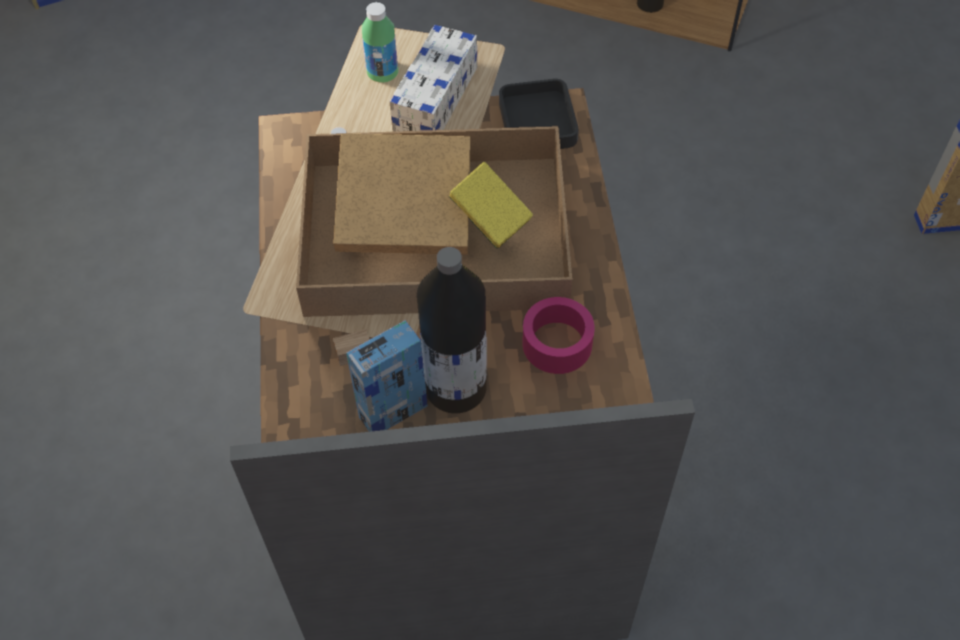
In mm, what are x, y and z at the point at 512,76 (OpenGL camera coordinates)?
(84, 629, -2983)

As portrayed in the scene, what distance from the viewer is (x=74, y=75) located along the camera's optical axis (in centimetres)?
300.1

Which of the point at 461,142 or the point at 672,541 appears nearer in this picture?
the point at 461,142

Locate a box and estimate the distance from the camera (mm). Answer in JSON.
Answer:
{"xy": [388, 377], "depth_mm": 1518}

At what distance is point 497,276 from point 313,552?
0.493 metres

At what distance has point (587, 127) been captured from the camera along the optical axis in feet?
6.358

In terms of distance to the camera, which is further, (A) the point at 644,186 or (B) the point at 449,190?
(A) the point at 644,186

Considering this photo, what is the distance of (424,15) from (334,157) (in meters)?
1.361

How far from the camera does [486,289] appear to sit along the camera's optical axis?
66.36 inches

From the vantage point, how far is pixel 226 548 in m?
2.269

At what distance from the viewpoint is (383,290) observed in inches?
66.13

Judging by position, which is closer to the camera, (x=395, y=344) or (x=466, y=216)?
(x=395, y=344)

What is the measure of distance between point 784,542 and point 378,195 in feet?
3.634

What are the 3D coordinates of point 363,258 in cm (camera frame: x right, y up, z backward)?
(-18.0, 9.5, -178.6)

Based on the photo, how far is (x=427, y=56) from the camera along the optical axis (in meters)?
1.932

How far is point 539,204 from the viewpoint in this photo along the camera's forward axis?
1842mm

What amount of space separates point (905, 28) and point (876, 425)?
4.044 ft

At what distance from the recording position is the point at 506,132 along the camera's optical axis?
1.840m

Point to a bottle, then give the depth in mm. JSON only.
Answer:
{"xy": [379, 45], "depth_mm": 1930}
